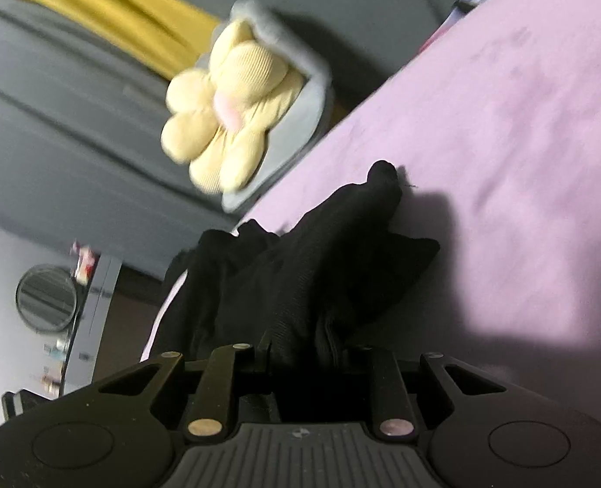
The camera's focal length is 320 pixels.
From where the picture was taken, the surface at (555, 419) is about 47mm away.
Taking depth into account, the surface at (460, 113) and the surface at (139, 180) are 1377mm apart.
The distance from the camera to the surface at (139, 180) is 1292mm.
The 3D distance between the surface at (28, 239) and the surface at (228, 395) comes to 2452mm.
Going straight from the surface at (59, 253) to the surface at (418, 268) covers 2409mm.
In this image, the depth of the surface at (418, 268) is roughly 161mm.
The distance between the lens and the surface at (59, 253) is 1818mm.
